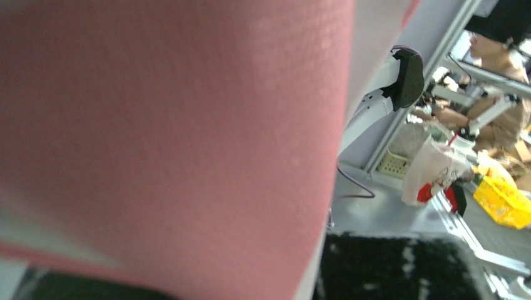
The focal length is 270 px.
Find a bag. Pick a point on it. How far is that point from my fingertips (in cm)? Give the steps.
Where the fingertips would meet: pixel (262, 182), depth ≈ 14.9 cm
Bag: pixel (439, 164), depth ≈ 67.5 cm
Ahead = object depth - fingertip depth = 67.5 - 14.9 = 52.6 cm
Right of the fingertips ≈ 43.9 cm
Down from the fingertips ≈ 1.6 cm
Straight-line distance = √(ahead² + right² + down²) = √(52.6² + 43.9² + 1.6²) = 68.5 cm
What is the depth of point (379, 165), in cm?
87.6
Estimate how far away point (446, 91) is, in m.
0.794
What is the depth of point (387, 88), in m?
0.510
